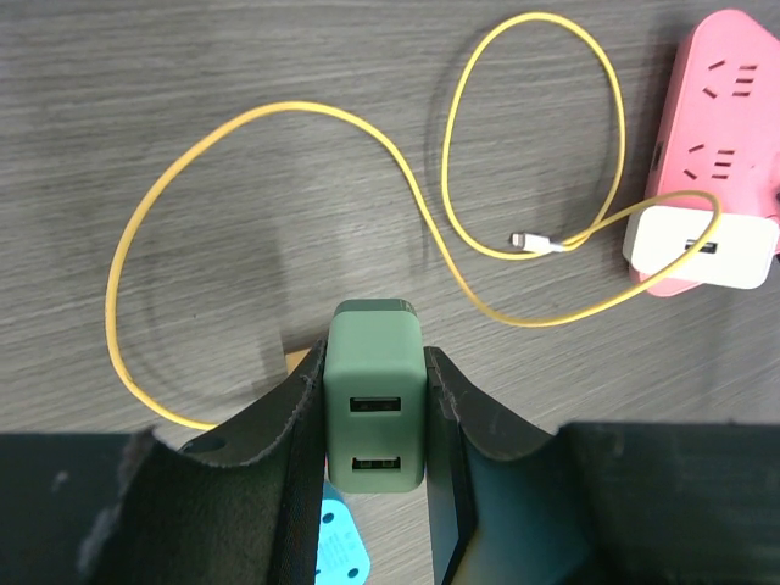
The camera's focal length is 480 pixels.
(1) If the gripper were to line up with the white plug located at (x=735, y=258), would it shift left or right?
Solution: Right
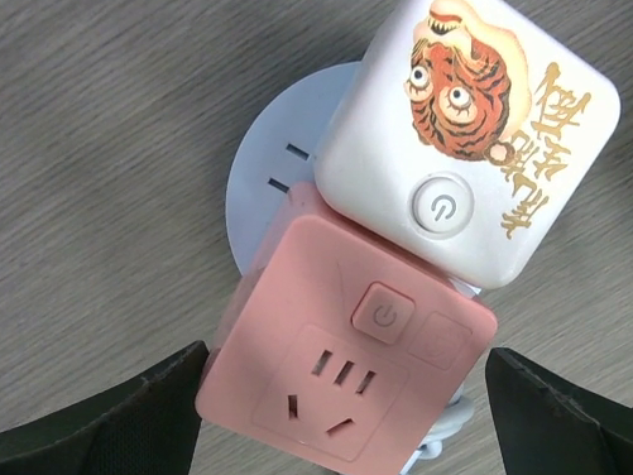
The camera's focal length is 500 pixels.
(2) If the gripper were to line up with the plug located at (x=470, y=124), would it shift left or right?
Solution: Right
